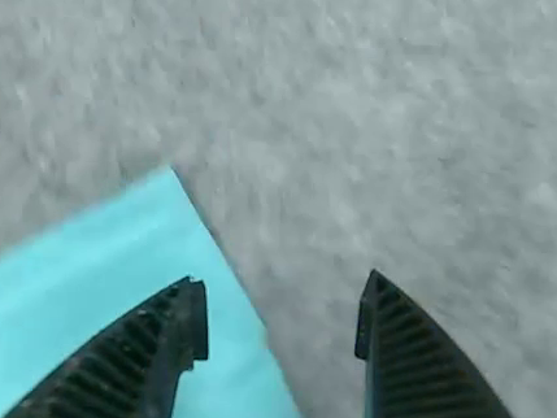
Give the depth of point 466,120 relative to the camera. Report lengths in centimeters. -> 19.5
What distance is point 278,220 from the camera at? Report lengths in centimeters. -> 18.0
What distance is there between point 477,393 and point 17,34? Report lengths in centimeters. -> 14.0
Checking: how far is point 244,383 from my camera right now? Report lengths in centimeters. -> 18.1
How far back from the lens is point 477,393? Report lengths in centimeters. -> 9.6
